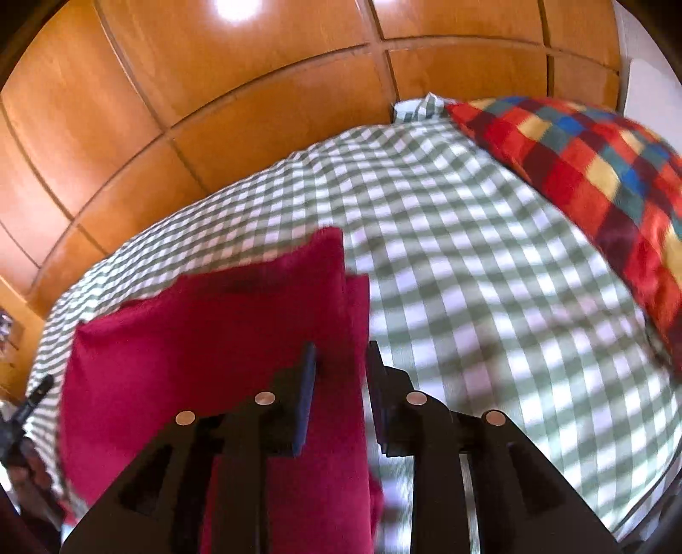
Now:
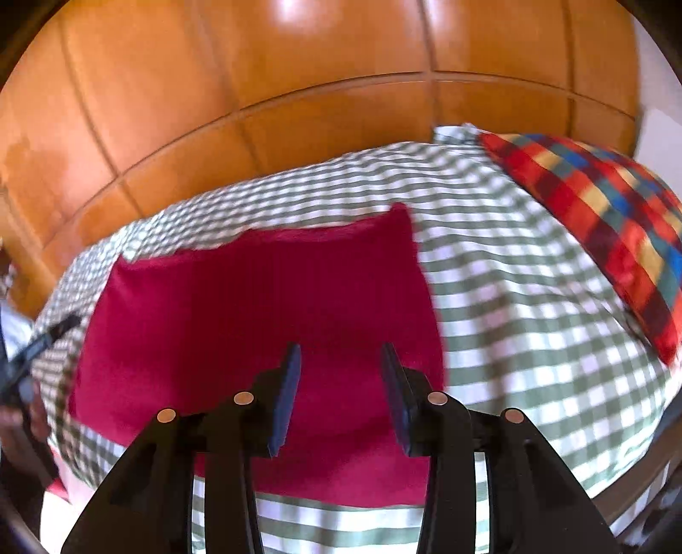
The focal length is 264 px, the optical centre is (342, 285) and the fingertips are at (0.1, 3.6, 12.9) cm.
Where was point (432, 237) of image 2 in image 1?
[390, 258]
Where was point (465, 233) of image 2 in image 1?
[434, 246]
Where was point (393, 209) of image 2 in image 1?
[324, 234]
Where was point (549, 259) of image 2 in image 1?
[550, 266]
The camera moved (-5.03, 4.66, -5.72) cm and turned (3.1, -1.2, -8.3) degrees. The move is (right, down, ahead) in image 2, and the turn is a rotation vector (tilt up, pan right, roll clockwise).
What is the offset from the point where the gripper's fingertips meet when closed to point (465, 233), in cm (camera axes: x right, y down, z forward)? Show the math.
Match in image 1: (434, 246)
Lens distortion: too large to triangulate
Depth by eye ≈ 26.0 cm
Right of the camera ≈ 13.3 cm
Down from the camera ≈ -5.6 cm
From the fingertips = (right, down, depth) − fingertips = (13.3, -5.6, 26.0) − (0.1, 3.6, 12.9) = (13.2, -9.2, 13.1) cm
Would the fingertips close on that exact spot? no
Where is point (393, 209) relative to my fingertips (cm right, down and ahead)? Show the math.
Match in image 1: (324, 234)
Lens distortion: small
Corrected for the turn = (324, 234) rotated by (-3.1, 1.2, 8.3) degrees = (336, 247)
Shift in x = 336 − 393 = -57 px
Pixels from centre = 336 − 342 = -6 px
Depth = (focal length × move right − pixels from centre × move ahead) ÷ shift = (264 × (-5.03) − (-6) × (-5.72)) ÷ (-57) = (-1327.92 − 34.32) ÷ (-57) = -1362.24 ÷ (-57) = 23.9 cm
Right of the camera ≈ 4.8 cm
Down from the camera ≈ -7.2 cm
From the fingertips = (right, down, depth) − fingertips = (4.8, -7.2, 23.9) − (0.1, 3.6, 12.9) = (4.7, -10.8, 11.0) cm
Would the fingertips close on that exact spot? no
